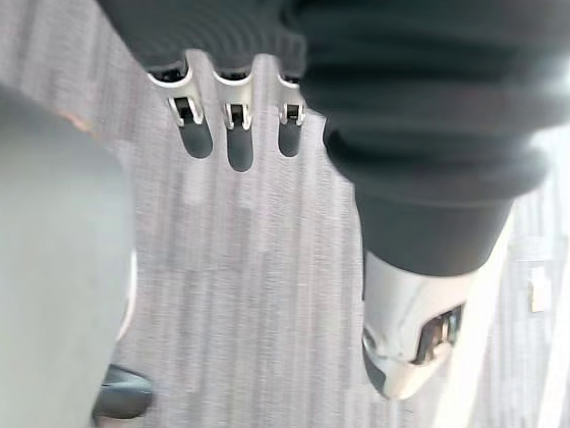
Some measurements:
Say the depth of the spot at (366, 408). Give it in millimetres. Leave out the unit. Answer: 706
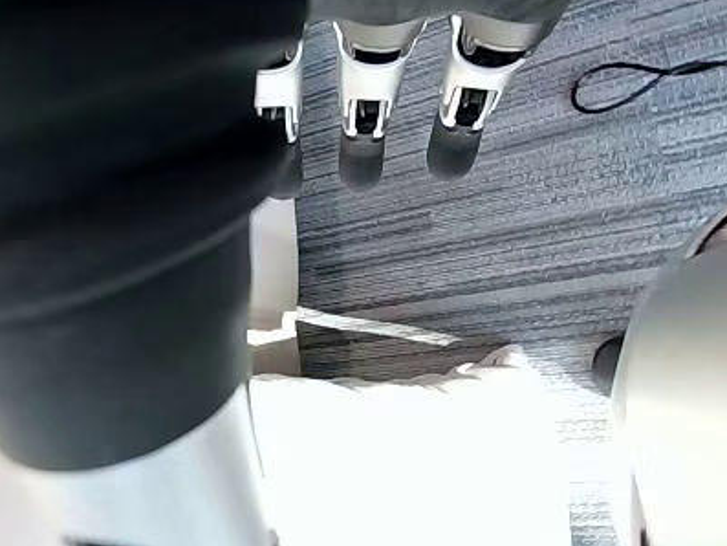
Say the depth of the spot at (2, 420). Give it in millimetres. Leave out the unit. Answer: 59
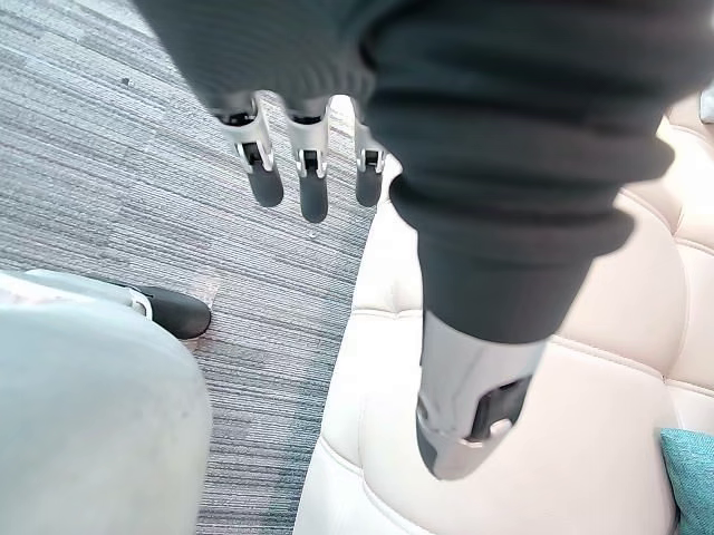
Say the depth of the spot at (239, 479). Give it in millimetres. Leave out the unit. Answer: 531
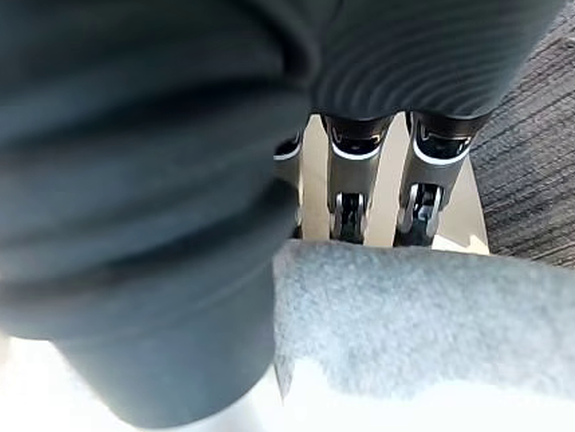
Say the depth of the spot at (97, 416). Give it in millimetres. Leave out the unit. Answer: 117
